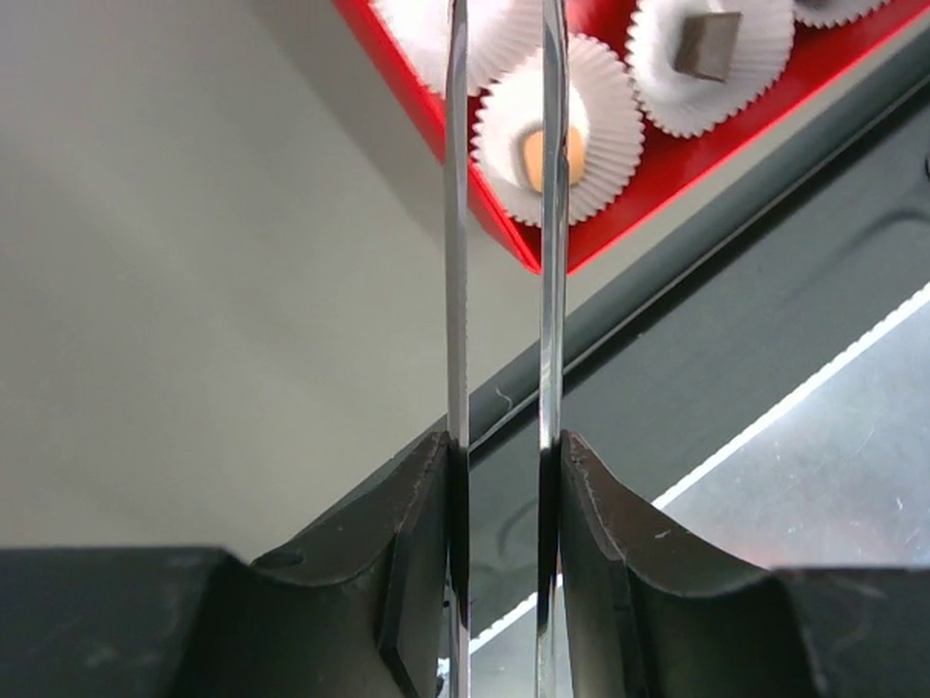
Input: Please report the distance between the fingertips and the red box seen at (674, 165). Tell me briefly.
Output: roughly 16.8 centimetres
